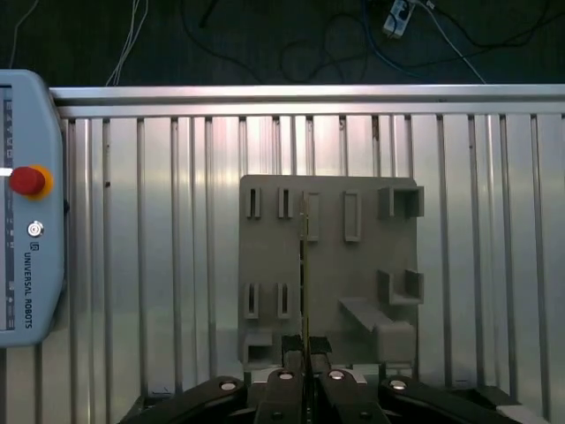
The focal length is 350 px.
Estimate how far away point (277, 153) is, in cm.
41.7
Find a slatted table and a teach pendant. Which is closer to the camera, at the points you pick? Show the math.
Slatted table: at (160, 266), depth ≈ 40.3 cm
Teach pendant: at (26, 222), depth ≈ 36.6 cm
Depths: 36.6 < 40.3
Closer: teach pendant
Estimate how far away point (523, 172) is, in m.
0.423
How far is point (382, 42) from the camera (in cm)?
126.0
